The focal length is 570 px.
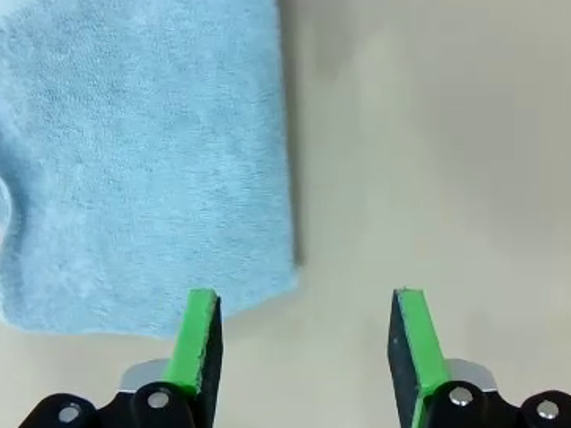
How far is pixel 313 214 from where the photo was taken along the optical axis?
0.26 metres

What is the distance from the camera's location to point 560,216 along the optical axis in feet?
0.75

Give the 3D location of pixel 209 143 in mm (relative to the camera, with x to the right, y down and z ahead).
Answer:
(-33, -30, 244)

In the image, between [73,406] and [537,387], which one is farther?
[537,387]

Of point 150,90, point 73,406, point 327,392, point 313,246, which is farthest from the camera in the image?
point 327,392

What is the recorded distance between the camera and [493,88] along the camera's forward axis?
0.21 metres

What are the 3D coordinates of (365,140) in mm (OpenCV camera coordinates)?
(34, -31, 237)

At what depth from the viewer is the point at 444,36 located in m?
0.21

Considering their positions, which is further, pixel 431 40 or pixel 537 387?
pixel 537 387

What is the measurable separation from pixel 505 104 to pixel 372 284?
103mm

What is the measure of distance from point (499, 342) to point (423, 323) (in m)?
0.15

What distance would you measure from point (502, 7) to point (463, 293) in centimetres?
12.9

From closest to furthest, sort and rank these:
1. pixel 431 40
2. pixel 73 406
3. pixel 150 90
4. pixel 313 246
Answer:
pixel 73 406, pixel 431 40, pixel 150 90, pixel 313 246

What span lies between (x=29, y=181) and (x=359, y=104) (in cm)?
16.8

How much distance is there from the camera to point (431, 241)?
0.816 ft

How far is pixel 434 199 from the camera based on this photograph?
0.24 metres

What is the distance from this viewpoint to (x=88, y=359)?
0.34m

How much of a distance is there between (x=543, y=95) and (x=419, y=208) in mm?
72

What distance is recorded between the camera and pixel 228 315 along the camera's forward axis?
0.28m

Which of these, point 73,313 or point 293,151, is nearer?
point 293,151

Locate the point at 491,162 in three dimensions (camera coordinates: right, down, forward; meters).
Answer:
(0.086, -0.021, 0.227)

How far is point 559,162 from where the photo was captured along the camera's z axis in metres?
0.22

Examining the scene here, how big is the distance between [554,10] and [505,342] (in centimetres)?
15.6
